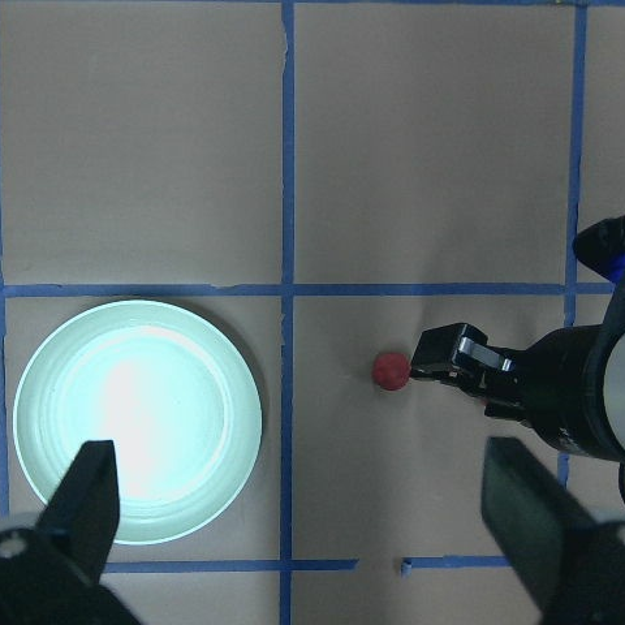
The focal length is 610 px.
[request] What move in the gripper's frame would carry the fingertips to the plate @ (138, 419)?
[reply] left 11.5 centimeters, down 12.2 centimeters, forward 32.4 centimeters
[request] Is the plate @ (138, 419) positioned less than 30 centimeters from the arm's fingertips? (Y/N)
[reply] N
